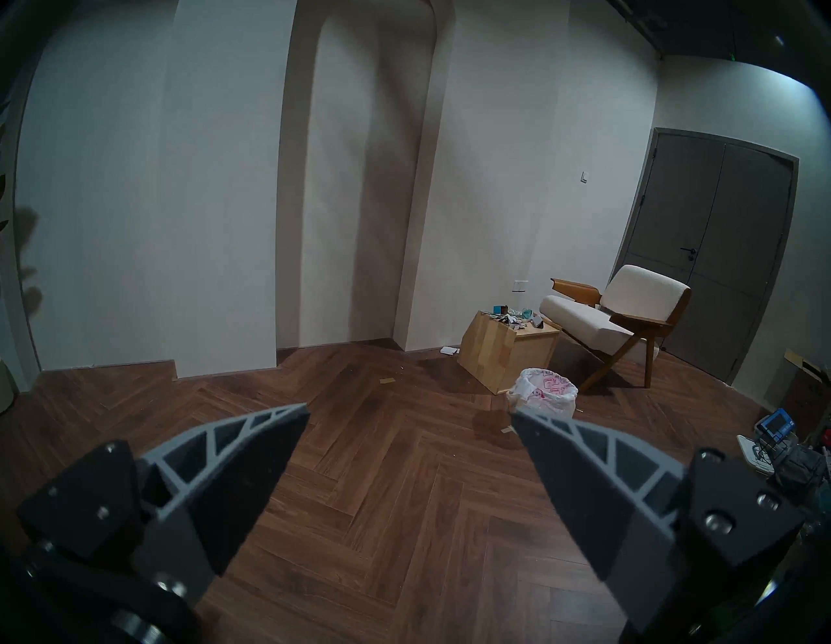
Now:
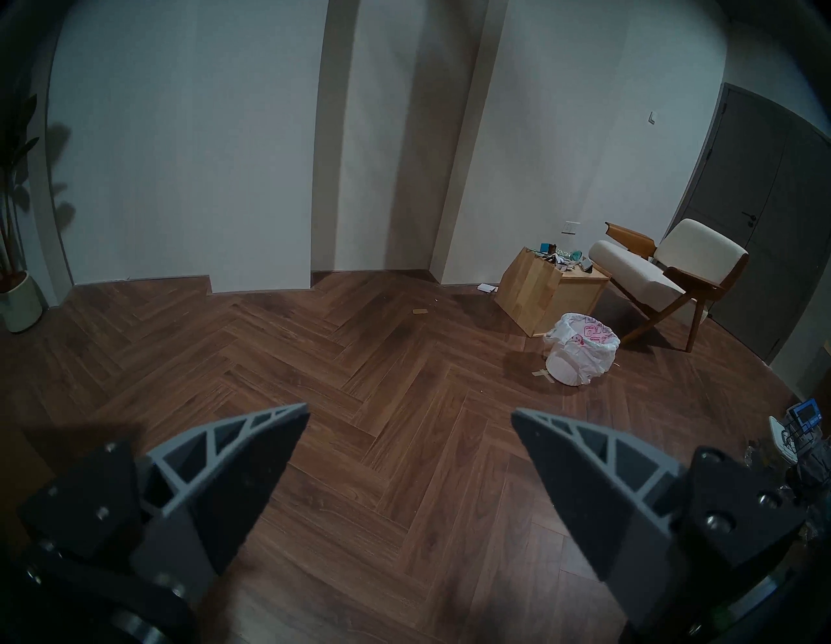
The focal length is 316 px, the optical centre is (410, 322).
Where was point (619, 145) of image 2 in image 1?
[556, 207]
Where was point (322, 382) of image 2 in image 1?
[294, 465]
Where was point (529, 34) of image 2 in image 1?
[466, 118]
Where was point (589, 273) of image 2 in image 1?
[540, 328]
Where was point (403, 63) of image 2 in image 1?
[354, 153]
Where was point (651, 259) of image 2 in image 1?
[598, 306]
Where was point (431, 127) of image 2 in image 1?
[384, 209]
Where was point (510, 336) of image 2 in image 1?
[476, 396]
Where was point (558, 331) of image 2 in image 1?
[519, 387]
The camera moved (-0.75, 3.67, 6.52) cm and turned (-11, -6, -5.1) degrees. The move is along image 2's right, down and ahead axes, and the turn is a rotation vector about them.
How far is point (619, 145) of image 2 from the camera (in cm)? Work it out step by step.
Match in image 1: (556, 207)
Lens distortion: too large to triangulate
Estimated depth: about 213.0 cm
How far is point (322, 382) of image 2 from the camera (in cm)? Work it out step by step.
Match in image 1: (294, 465)
Lens distortion: small
Without the rotation = (294, 465) rotated by (11, 6, 5.1) degrees = (328, 385)
Disparity in x = 328 - 322 = 6 px, too small to triangulate
Estimated depth: about 116.0 cm
